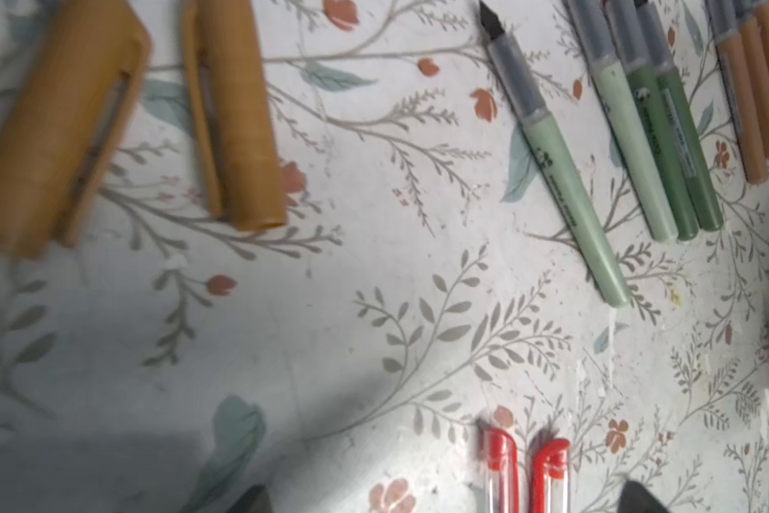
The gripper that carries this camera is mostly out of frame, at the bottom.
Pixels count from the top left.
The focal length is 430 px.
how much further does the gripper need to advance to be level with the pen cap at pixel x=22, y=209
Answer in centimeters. 1.3 centimeters or so.
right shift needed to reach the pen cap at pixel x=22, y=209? no
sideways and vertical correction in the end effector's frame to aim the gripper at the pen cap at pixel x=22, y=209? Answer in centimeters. It's 7.9 centimeters to the left and 6.0 centimeters up.
